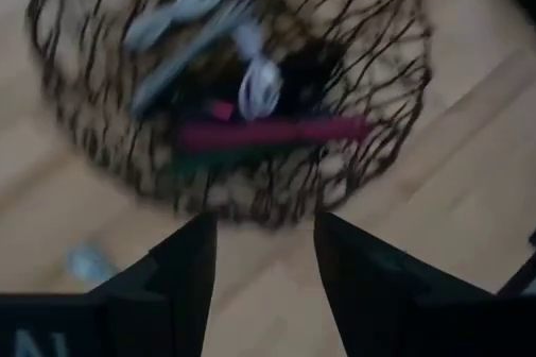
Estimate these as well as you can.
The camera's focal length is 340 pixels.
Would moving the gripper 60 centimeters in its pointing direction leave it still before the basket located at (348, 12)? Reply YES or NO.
NO.
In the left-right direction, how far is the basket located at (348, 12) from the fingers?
Right: 11.6 centimeters.
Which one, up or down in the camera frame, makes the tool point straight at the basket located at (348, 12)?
Up.
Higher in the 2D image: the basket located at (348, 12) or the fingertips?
The basket located at (348, 12).
